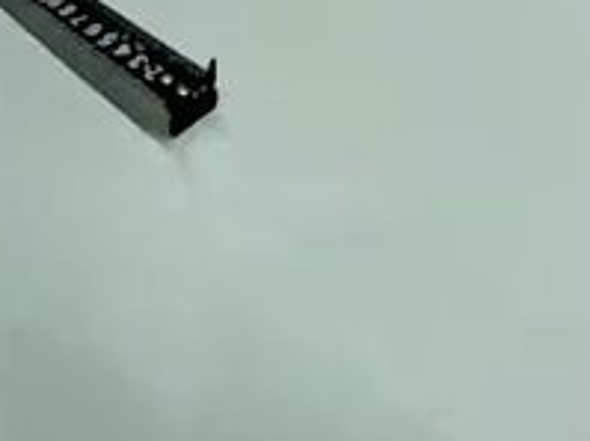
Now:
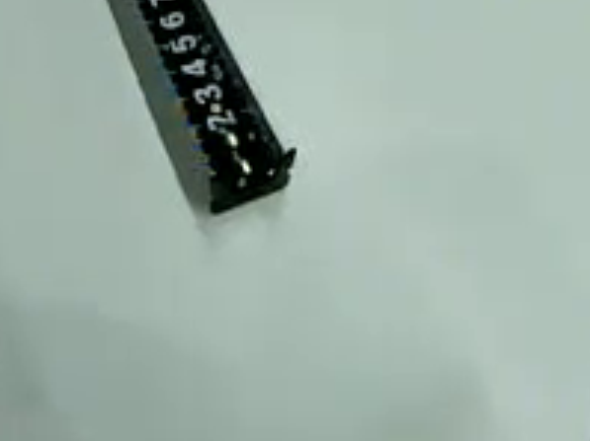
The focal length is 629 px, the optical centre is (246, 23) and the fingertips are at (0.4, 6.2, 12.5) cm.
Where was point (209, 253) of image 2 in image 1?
[180, 164]
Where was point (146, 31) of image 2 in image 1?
[81, 41]
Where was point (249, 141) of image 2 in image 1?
[181, 76]
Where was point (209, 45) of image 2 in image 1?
[126, 34]
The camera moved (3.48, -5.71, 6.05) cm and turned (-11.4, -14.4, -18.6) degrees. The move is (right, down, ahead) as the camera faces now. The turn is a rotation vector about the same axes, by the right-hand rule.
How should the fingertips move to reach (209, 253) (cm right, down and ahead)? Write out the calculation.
Match in image 1: (180, 164)
Lens distortion: small
Corrected for the turn = (180, 164) rotated by (11.4, 14.4, 18.6) degrees = (316, 36)
Parallax in y = 36 - 253 = -217 px
Pixels from centre = 36 - 23 = 13 px
Depth = (focal length · move down - pixels from centre · move ahead) / parallax = (629 · (-5.71) - 13 · 6.05) / (-217) = (-3591.59 - 78.65) / (-217) = -3670.24 / (-217) = 16.9 cm
Right of the camera ≈ -1.0 cm
Down from the camera ≈ 6.5 cm
Offset = (right, down, depth) - fingertips = (-1.0, 6.5, 16.9) - (0.4, 6.2, 12.5) = (-1.4, 0.3, 4.4) cm
Would closing now pinch that exact spot? no
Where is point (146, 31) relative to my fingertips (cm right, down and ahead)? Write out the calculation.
Match in image 1: (81, 41)
Lens distortion: small
Corrected for the turn = (81, 41) rotated by (11.4, 14.4, 18.6) degrees = (262, -110)
Parallax in y = -110 - 31 = -141 px
Pixels from centre = -110 - 23 = -133 px
Depth = (focal length · move down - pixels from centre · move ahead) / parallax = (629 · (-5.71) - (-133) · 6.05) / (-141) = (-3591.59 - (-804.65)) / (-141) = -2786.94 / (-141) = 19.8 cm
Right of the camera = (x - centre x) · depth / focal length = (146 - 246) · 19.8 / 629 = -3.1 cm
Down from the camera = (y - centre y) · depth / focal length = (31 - 23) · 19.8 / 629 = 0.3 cm
Offset = (right, down, depth) - fingertips = (-3.1, 0.3, 19.8) - (0.4, 6.2, 12.5) = (-3.5, -5.9, 7.3) cm
Would closing now pinch that exact spot? no
